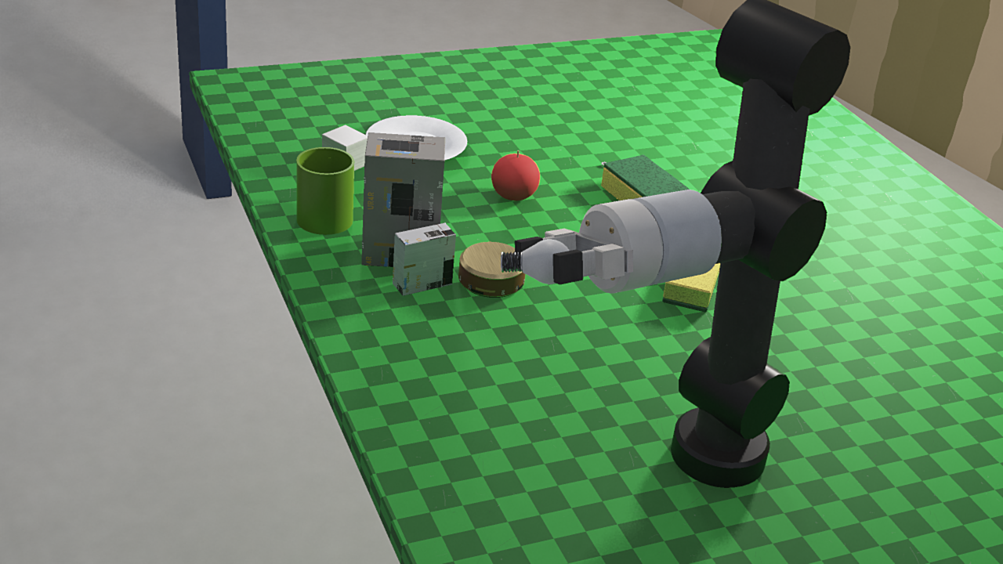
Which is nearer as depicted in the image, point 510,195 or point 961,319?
point 961,319

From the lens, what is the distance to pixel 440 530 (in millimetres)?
1299

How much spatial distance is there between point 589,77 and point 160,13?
2.812 m

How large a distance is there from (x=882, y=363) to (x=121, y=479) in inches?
64.76

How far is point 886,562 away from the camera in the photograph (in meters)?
1.314

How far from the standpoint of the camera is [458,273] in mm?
1671

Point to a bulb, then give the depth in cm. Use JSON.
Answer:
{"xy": [534, 260], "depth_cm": 102.2}

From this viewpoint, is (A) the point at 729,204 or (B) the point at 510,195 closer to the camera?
(A) the point at 729,204

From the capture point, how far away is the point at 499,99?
7.004ft

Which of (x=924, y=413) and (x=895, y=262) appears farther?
(x=895, y=262)

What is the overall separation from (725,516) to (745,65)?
484 millimetres

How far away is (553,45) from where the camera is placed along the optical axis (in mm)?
2339

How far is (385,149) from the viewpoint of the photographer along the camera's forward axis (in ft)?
5.307

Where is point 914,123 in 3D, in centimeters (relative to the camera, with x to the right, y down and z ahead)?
(134.1, -51.5, 426.4)

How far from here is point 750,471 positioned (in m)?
1.379

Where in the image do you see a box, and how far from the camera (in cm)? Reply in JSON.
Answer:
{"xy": [423, 258], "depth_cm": 162.1}

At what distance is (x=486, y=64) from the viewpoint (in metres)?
2.244

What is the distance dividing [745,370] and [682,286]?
1.129 ft

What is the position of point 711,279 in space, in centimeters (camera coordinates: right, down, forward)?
(26.6, -0.3, 167.1)
